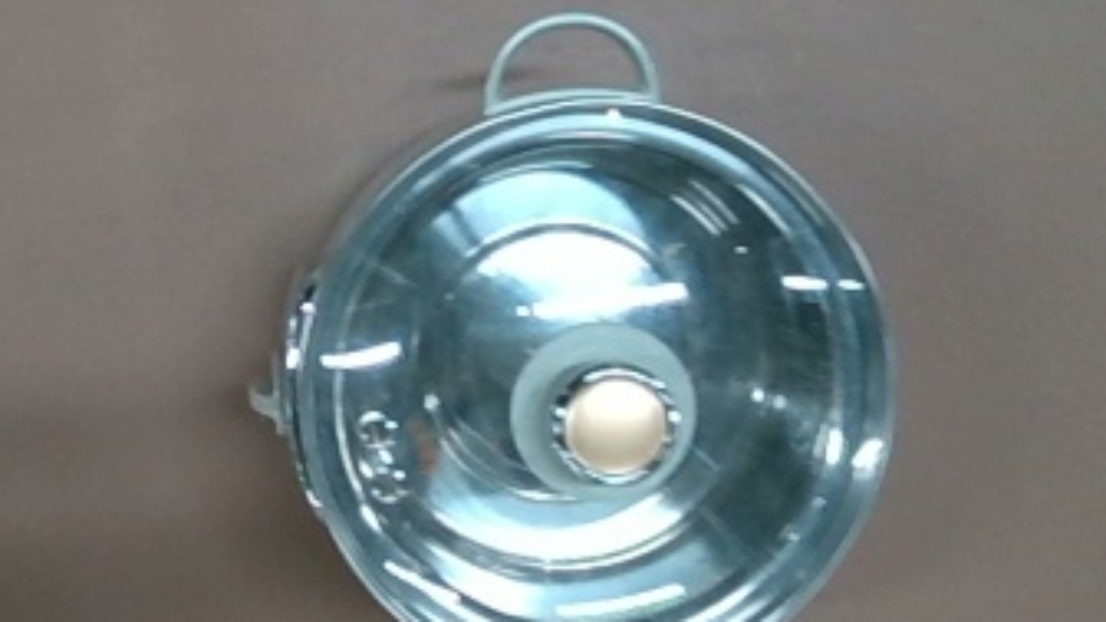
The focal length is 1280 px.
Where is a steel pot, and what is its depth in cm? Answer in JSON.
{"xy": [580, 393], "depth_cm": 46.5}
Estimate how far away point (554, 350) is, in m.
0.486
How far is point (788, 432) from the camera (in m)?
0.553
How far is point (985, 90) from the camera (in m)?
0.635
